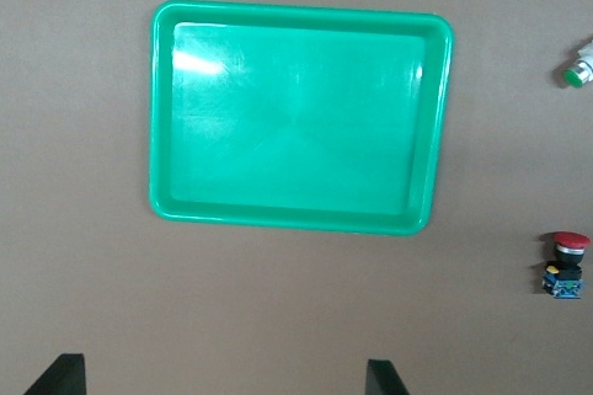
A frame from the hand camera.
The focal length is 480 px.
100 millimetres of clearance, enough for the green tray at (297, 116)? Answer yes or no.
no
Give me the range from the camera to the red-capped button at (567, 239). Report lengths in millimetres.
580 millimetres
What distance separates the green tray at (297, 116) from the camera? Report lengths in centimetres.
57.2 centimetres
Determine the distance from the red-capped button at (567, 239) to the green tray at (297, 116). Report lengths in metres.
0.365 metres
